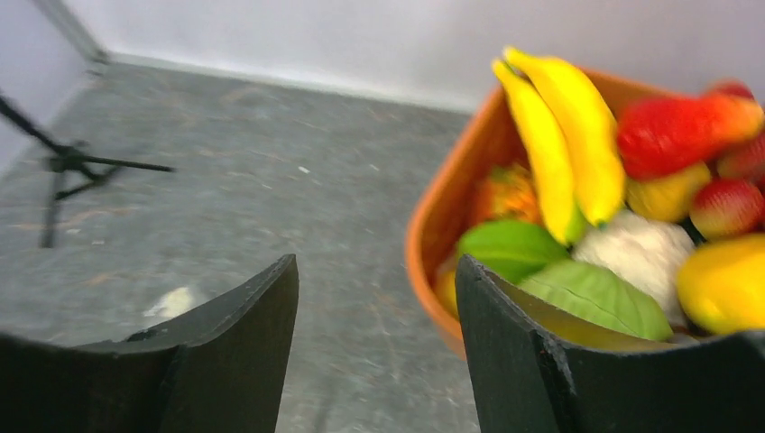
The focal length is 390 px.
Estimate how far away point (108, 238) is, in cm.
51.4
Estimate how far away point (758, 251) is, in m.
0.239
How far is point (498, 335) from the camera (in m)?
0.096
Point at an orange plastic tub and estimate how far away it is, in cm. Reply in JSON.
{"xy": [490, 146], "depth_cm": 36.5}
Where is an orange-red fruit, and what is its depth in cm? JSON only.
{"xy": [729, 202], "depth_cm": 24.7}
